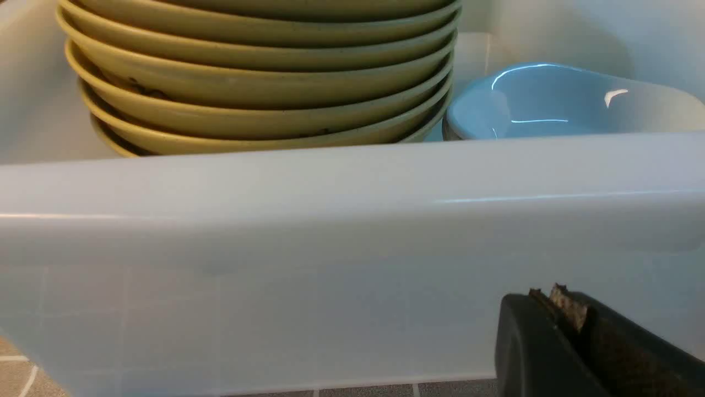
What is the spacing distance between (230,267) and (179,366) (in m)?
0.077

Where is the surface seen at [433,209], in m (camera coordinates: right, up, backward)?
(0.021, -0.001, -0.133)

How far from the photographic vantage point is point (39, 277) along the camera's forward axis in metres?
0.146

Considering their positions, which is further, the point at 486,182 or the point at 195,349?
the point at 195,349

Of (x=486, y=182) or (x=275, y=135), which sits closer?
(x=486, y=182)

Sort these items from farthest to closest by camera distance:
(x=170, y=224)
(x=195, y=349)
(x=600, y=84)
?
(x=600, y=84)
(x=195, y=349)
(x=170, y=224)

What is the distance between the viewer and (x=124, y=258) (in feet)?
0.461

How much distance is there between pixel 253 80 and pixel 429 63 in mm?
87

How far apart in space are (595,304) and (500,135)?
18.3 centimetres

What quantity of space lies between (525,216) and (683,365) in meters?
0.055

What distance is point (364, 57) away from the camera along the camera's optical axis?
0.206 meters

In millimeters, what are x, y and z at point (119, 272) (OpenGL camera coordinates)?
(-69, -20, -146)

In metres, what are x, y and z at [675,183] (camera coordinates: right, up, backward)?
(0.086, 0.006, -0.133)

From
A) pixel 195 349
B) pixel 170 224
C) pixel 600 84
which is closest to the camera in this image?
pixel 170 224

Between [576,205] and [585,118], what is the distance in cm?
19.8

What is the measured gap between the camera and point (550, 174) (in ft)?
0.446

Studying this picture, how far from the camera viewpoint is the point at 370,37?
0.202 m

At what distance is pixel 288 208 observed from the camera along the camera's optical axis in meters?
0.133

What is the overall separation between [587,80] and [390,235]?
23.6 cm

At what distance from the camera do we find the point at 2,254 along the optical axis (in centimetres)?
13.7

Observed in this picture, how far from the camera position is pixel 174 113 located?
0.212 meters

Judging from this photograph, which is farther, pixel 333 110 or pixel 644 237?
pixel 333 110

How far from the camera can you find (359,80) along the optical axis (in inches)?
8.37
